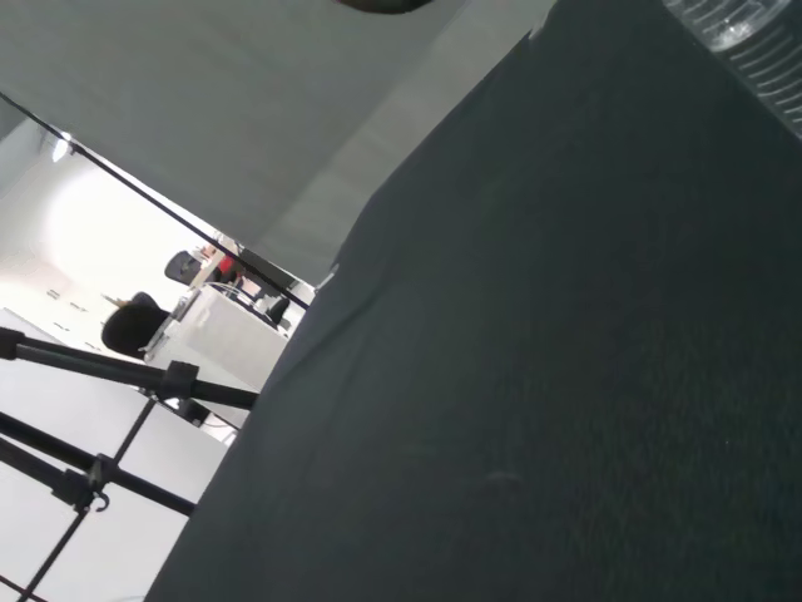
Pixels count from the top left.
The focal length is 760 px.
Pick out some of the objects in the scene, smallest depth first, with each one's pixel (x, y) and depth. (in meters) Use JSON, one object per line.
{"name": "black tripod stand", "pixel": [79, 489], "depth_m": 0.874}
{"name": "white desk", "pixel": [229, 345], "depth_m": 2.875}

